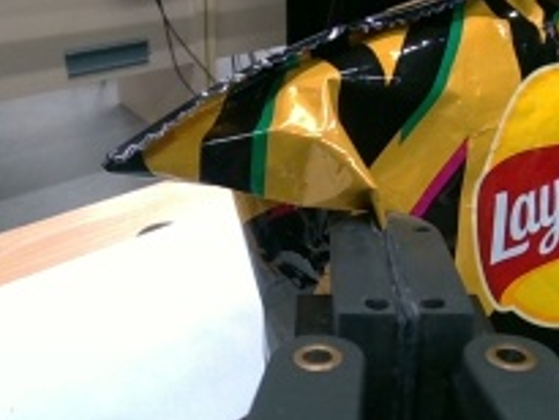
### What's the distance from my viewpoint to point (50, 162)?
About 179.6 centimetres.

### Estimate the camera's range to point (91, 170).
About 176.6 centimetres.

### So how far away from us is point (238, 99) in this picture?
About 11.4 centimetres.

### how about point (353, 4), is it farther than 290 centimetres from the camera
Yes or no?
No.

### Report the depth value at point (448, 189).
About 12.7 centimetres.

### Am I right that point (454, 342) is closer to the camera than point (192, 377), or not? Yes or no?
Yes.

### Could you tell me how far apart point (353, 4) and point (448, 189) really are?
About 136.4 centimetres.

### If you measured straight from point (238, 99) to point (91, 170) with a ruler, what would you get?
About 174.1 centimetres.

